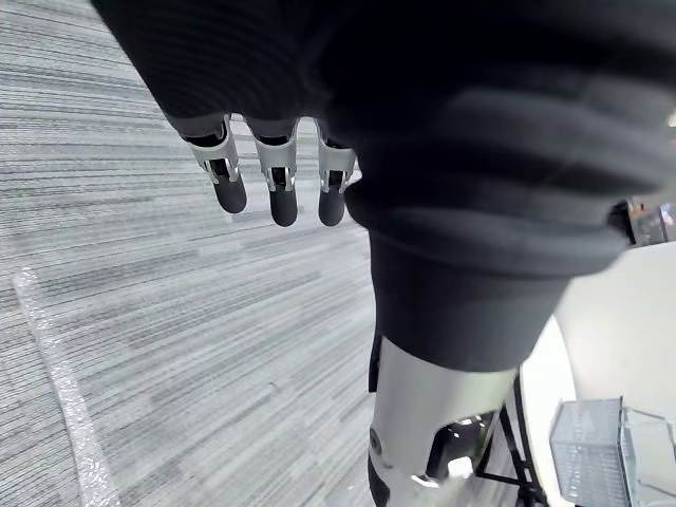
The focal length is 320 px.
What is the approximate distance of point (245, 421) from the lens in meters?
0.639

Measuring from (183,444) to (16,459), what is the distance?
0.216m

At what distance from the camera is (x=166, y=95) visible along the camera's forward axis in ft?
0.258

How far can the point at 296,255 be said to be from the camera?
802mm

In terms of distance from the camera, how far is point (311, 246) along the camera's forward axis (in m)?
0.841

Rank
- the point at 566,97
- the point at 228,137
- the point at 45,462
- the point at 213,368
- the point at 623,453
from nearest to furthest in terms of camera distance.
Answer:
the point at 566,97, the point at 228,137, the point at 45,462, the point at 213,368, the point at 623,453

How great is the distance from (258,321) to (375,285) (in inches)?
26.21

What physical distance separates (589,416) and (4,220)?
167.4 centimetres

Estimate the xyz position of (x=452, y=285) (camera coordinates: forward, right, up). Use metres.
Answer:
(0.060, 0.020, -0.004)

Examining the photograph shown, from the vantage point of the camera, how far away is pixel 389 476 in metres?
0.080

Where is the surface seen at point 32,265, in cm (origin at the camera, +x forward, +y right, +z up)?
(46.1, -45.7, -0.1)

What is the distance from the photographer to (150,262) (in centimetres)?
57.0

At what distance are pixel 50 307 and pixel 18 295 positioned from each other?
4.0cm

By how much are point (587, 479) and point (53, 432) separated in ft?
4.567

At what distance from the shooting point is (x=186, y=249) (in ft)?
2.020

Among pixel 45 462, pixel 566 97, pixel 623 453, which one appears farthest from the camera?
pixel 623 453

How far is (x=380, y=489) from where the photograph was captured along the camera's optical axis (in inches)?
3.25

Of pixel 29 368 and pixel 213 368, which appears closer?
pixel 29 368

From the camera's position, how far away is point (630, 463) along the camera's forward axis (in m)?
1.068

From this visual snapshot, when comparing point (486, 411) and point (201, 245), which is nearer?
point (486, 411)

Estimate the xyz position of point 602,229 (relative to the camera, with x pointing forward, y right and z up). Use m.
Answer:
(0.060, 0.048, 0.007)

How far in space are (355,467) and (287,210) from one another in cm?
83.8

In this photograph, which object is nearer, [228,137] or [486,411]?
[486,411]
